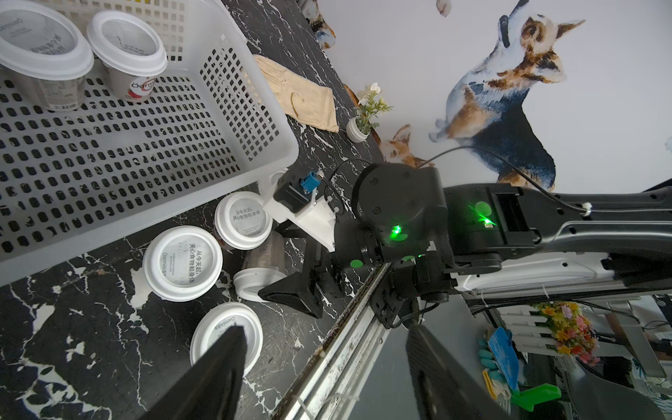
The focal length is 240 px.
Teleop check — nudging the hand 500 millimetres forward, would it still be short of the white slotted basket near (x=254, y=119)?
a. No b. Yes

a

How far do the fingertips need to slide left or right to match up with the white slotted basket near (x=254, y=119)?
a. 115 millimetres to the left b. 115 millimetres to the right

a

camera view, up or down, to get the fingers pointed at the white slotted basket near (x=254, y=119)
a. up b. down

a

